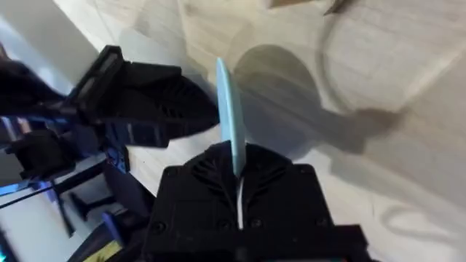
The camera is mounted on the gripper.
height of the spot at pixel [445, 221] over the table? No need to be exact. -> 0 inches.
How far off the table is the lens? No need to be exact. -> 8 inches.
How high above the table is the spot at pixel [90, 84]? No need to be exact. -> 4 inches.
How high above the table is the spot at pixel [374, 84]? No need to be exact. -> 0 inches.
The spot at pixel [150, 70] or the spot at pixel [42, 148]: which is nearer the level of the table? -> The spot at pixel [150, 70].
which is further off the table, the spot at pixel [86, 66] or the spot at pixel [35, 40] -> The spot at pixel [35, 40].
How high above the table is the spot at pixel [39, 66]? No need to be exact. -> 5 inches.
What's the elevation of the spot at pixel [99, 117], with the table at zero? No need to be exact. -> 4 inches.
